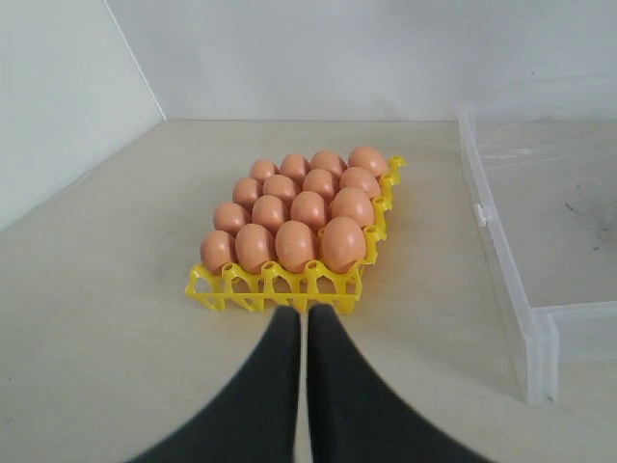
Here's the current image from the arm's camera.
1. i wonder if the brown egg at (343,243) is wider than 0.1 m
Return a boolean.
False
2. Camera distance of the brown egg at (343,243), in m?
About 0.450 m
